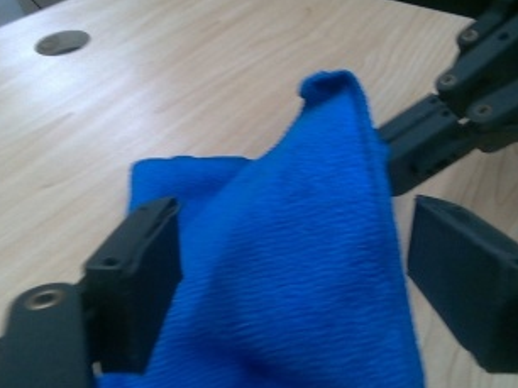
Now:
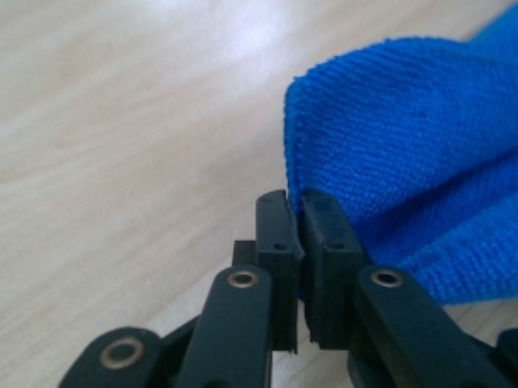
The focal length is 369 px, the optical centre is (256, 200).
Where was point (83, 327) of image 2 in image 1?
out of view
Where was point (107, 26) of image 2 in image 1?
out of view
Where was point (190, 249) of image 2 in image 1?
out of view
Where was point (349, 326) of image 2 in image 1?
on the gripper
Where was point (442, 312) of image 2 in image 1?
on the gripper
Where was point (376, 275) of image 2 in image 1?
on the gripper
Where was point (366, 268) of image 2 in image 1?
on the gripper
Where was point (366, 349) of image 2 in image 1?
on the gripper
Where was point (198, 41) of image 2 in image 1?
out of view
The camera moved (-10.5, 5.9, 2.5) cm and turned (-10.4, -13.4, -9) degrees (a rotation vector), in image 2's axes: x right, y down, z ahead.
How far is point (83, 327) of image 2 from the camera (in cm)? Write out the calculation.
Match in image 1: out of view, so can't triangulate
Depth by eye ≈ 12.9 cm
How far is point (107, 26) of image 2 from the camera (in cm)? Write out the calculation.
Match in image 1: out of view, so can't triangulate
Depth by eye ≈ 22.3 cm
